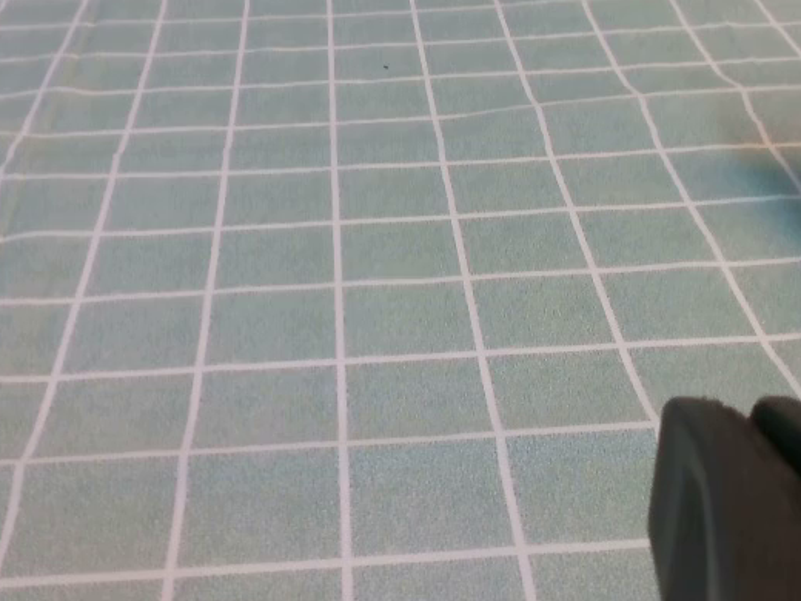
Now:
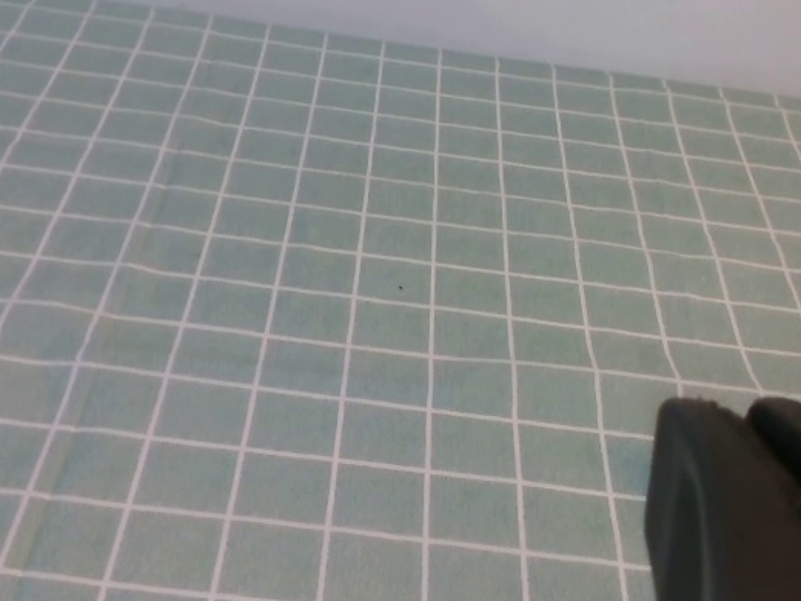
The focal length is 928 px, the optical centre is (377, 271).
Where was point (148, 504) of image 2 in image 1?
[103, 294]
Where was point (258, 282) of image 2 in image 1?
[214, 85]
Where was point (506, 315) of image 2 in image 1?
[516, 70]
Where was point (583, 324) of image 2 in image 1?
[610, 66]
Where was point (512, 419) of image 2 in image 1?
[547, 156]
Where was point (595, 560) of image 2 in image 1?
[687, 265]
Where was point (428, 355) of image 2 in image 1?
[431, 116]
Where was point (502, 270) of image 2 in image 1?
[503, 37]
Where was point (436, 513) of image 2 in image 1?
[473, 252]
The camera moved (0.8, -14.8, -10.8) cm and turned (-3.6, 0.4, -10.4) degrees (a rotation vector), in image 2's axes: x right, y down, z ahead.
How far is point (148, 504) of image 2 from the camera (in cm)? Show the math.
Same point in image 1: (103, 294)
Lens distortion: small
Corrected for the turn = (103, 294) rotated by (3.6, -0.4, 10.4) degrees = (101, 185)
Shift in y = 185 − 504 = -319 px
Pixels from centre = 185 − 271 = -86 px
Depth = (focal length × move down − pixels from centre × move ahead) ÷ shift = (928 × (-14.8) − (-86) × (-10.8)) ÷ (-319) = (-13734.4 − 928.8) ÷ (-319) = -14663.2 ÷ (-319) = 46.0 cm
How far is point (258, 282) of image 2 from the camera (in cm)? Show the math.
Same point in image 1: (214, 85)
Lens distortion: small
Corrected for the turn = (214, 85) rotated by (3.6, -0.4, 10.4) degrees = (247, -4)
Shift in y = -4 − 282 = -286 px
Pixels from centre = -4 − 271 = -275 px
Depth = (focal length × move down − pixels from centre × move ahead) ÷ shift = (928 × (-14.8) − (-275) × (-10.8)) ÷ (-286) = (-13734.4 − 2970) ÷ (-286) = -16704.4 ÷ (-286) = 58.4 cm
